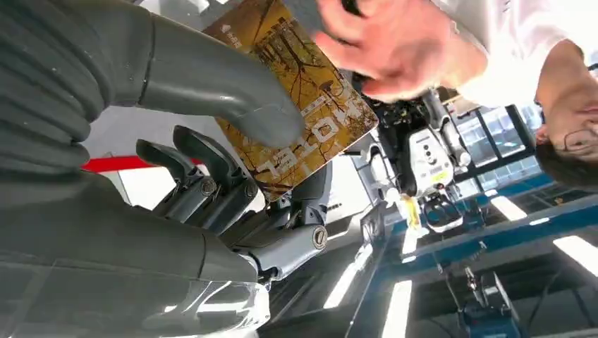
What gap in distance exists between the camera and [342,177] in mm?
7843

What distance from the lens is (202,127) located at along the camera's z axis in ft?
4.629

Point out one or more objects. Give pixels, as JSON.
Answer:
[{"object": "golden-brown hotel card", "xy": [303, 92]}]
